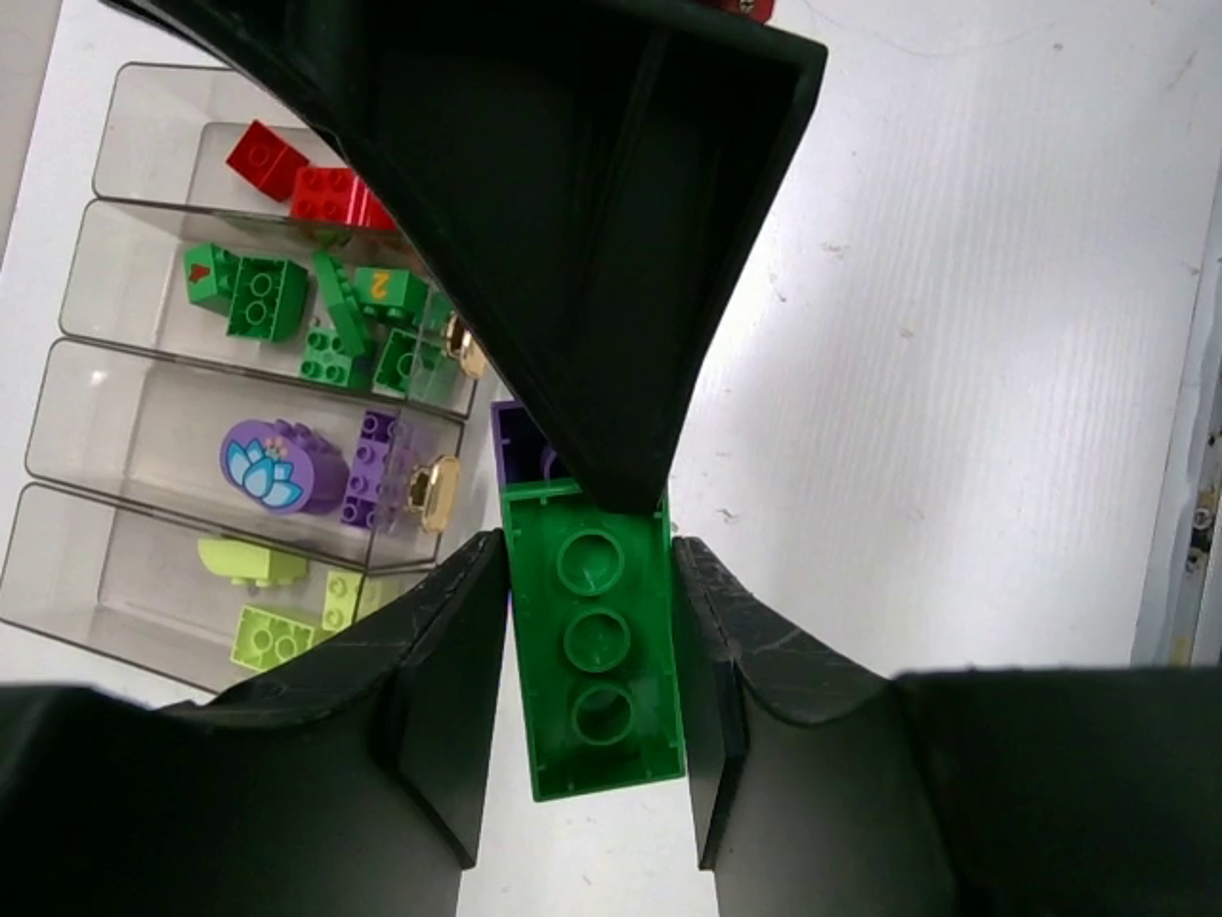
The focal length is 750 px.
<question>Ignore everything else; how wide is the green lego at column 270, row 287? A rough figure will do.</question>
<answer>39 mm.</answer>
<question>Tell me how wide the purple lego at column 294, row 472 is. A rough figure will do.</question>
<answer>65 mm.</answer>
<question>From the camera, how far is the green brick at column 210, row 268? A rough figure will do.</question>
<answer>415 mm.</answer>
